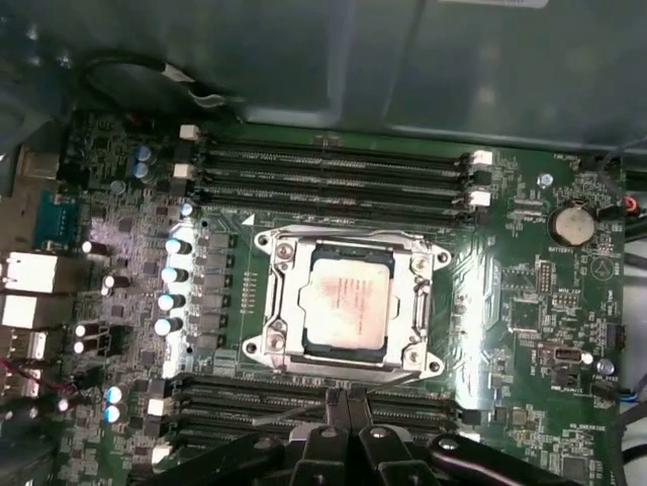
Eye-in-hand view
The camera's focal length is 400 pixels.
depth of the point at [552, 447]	8 in
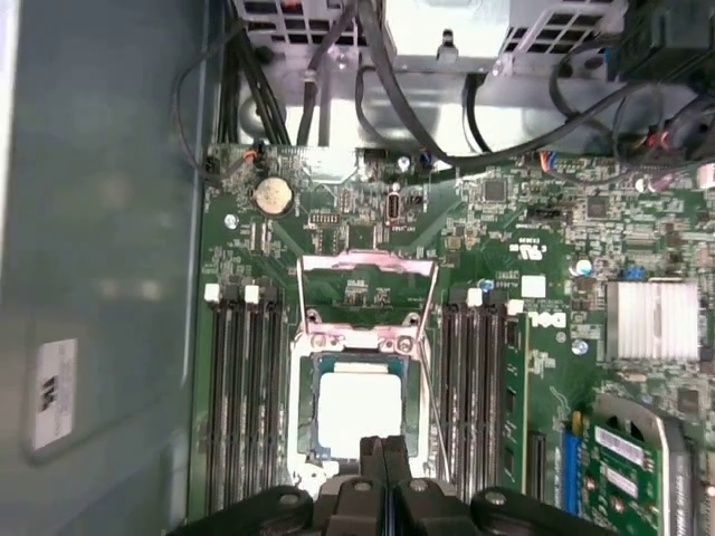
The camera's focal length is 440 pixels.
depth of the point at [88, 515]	6 in
